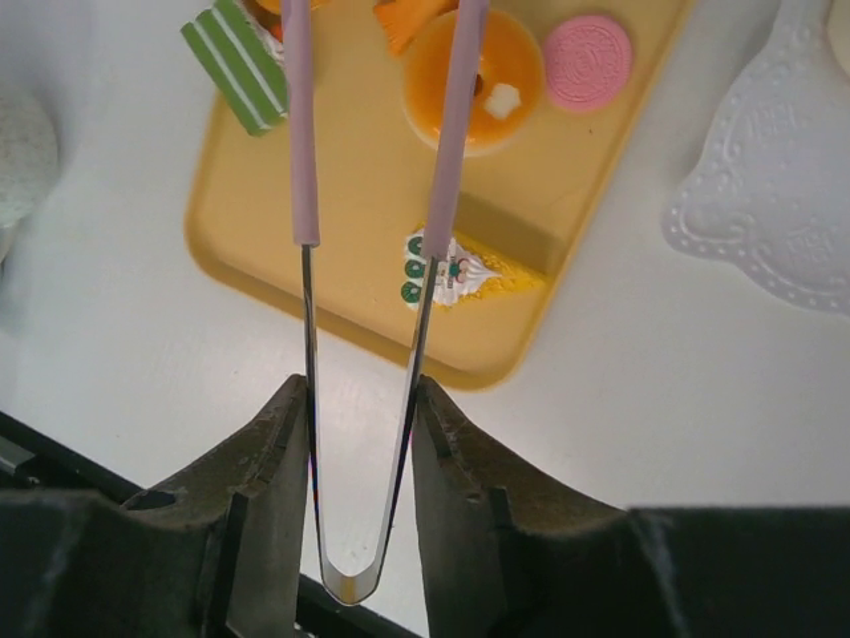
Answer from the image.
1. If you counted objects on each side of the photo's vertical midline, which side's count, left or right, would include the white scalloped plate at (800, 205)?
right
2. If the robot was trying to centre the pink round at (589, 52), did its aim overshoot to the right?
no
